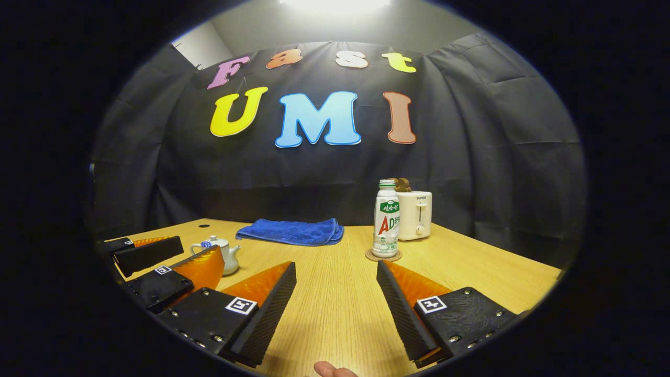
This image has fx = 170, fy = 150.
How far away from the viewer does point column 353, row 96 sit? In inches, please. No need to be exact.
26 in from the camera.
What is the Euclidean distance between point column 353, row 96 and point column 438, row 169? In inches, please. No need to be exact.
Straight line: 22 in.
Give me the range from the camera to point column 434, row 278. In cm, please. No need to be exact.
Approximately 24 cm.
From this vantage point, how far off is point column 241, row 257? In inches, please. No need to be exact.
Point column 241, row 257 sits about 13 in away.
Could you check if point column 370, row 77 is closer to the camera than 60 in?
yes
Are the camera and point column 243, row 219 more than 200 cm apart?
no
